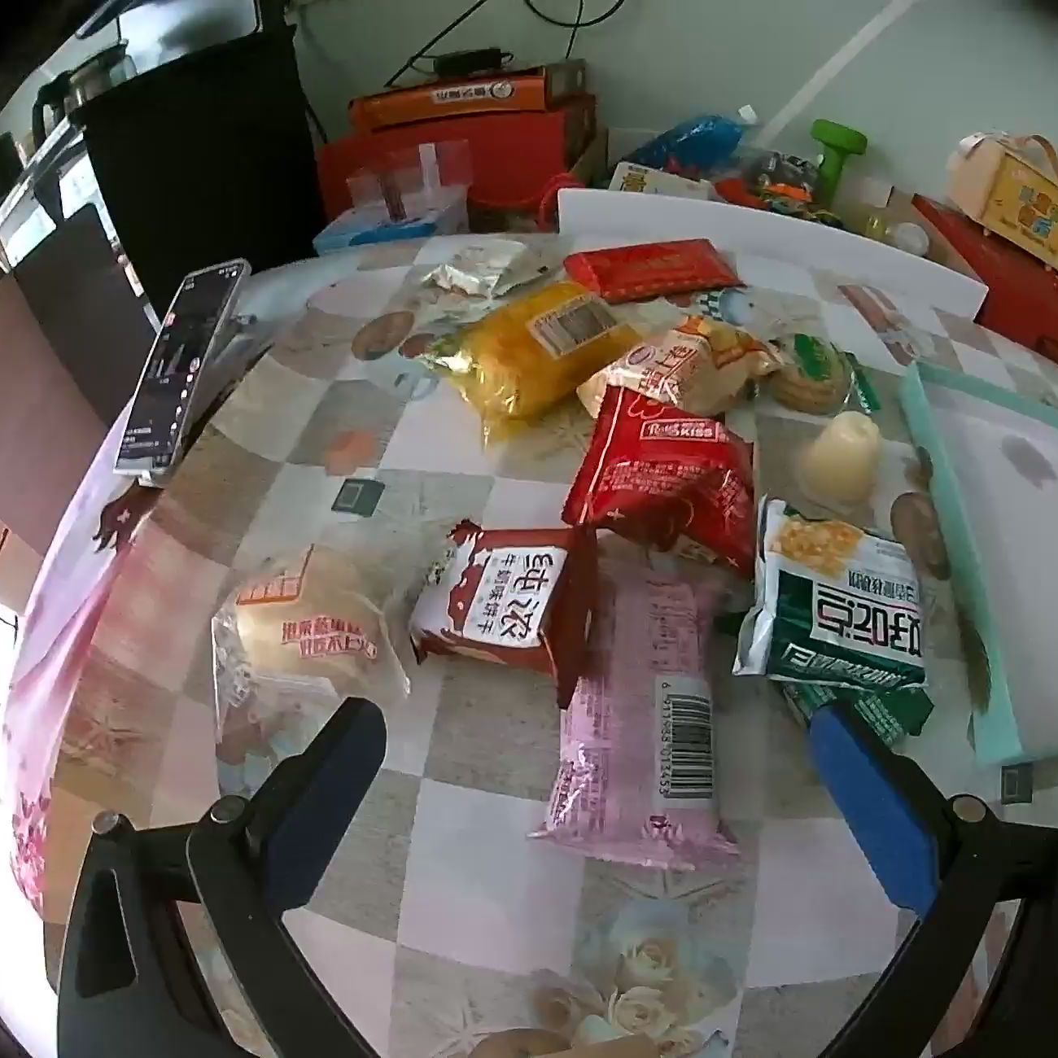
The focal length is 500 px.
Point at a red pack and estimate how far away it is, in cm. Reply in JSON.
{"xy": [663, 475], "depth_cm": 16.4}
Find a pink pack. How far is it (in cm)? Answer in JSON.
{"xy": [636, 776], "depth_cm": 13.2}
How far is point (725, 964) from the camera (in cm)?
12.6
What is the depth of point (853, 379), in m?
0.238
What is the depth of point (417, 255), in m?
0.321
